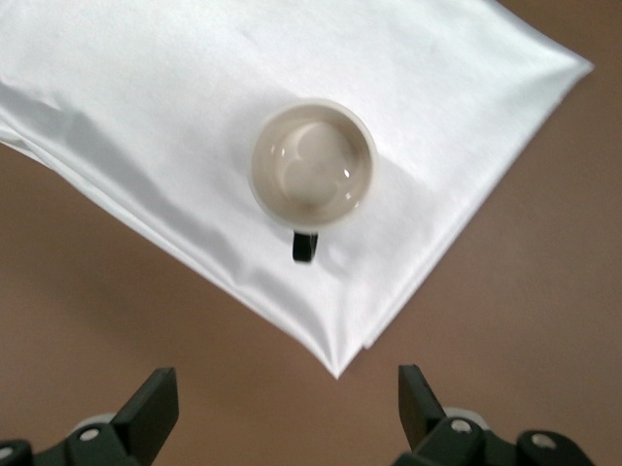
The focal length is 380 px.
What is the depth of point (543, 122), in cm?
32.9
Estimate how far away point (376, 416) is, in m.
0.39
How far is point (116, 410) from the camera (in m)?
0.41
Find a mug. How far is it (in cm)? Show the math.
Pixel: (313, 165)
Endpoints: (260, 133), (351, 211)
Apparent span = sqrt((351 - 260)^2 + (211 - 133)^2) = 120 px
True span ≈ 10.2 cm
Distance = focal length * true span / apparent span = 380 * 10.2 / 120 = 32.3 cm
